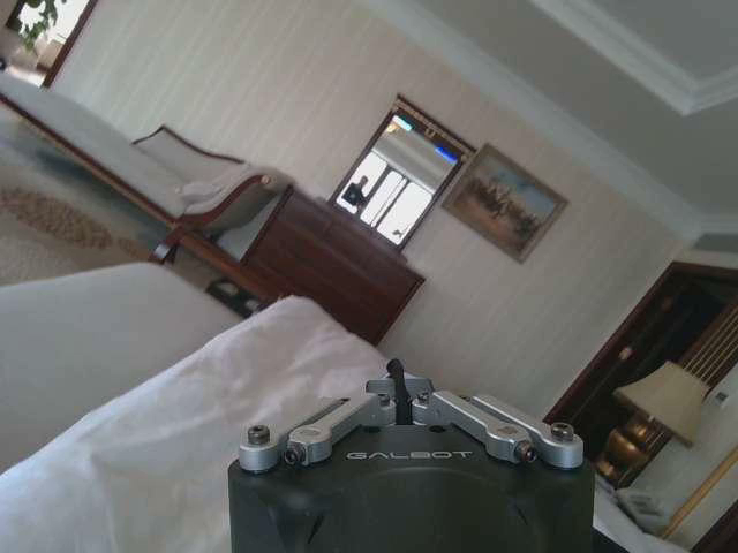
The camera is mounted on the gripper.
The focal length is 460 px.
Give me the range from the camera to pixel (708, 128). In centimeters, please. Round it. Digits only.
253
Depth to pixel (76, 438), please. In centimeters, please. Round it. Digits only.
54
Is pixel (83, 228) at less than 500 centimetres from the camera? (yes/no)
yes
Find the distance between pixel (185, 188) and the camera. In centimeters, please. Round it. Digits only.
305
From this vantage point, how far off is pixel (197, 33)? In centimeters, please. Round it. Digits only.
348
Please report the distance between the lens and pixel (132, 66). In centimeters, please. Round it. Digits only.
352
